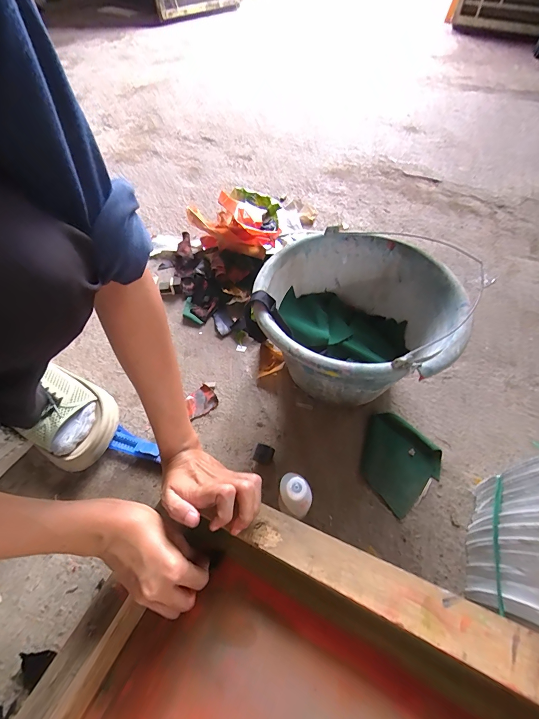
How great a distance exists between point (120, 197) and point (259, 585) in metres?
0.357

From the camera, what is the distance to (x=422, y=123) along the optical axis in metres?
1.125

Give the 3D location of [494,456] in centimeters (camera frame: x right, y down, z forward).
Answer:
(30.4, 13.1, 43.5)

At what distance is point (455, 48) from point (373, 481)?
198.9cm

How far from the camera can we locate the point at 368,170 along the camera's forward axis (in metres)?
0.846

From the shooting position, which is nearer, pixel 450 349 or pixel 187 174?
pixel 450 349

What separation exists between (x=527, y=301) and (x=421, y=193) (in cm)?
37.2

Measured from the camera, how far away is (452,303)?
1.308 feet

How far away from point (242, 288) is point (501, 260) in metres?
0.541

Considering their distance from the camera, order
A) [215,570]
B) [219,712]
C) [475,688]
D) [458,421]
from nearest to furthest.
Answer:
[475,688] → [219,712] → [215,570] → [458,421]

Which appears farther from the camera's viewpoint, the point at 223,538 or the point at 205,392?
the point at 205,392

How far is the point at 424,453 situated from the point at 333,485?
13.0 cm

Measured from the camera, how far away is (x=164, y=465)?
0.350m

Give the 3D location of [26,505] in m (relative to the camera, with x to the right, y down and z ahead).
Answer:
(-0.198, 0.120, 0.263)

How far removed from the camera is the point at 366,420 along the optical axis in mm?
457

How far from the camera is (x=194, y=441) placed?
0.370 metres

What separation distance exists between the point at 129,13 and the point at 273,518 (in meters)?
2.616

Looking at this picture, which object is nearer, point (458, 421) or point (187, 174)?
point (458, 421)

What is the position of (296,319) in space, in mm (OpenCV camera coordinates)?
(38, -57, 454)

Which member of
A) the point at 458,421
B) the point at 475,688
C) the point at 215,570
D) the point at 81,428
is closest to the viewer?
the point at 475,688

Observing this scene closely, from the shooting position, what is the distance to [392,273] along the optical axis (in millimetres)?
468

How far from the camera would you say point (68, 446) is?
0.402 m

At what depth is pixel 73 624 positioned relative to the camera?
1.092ft
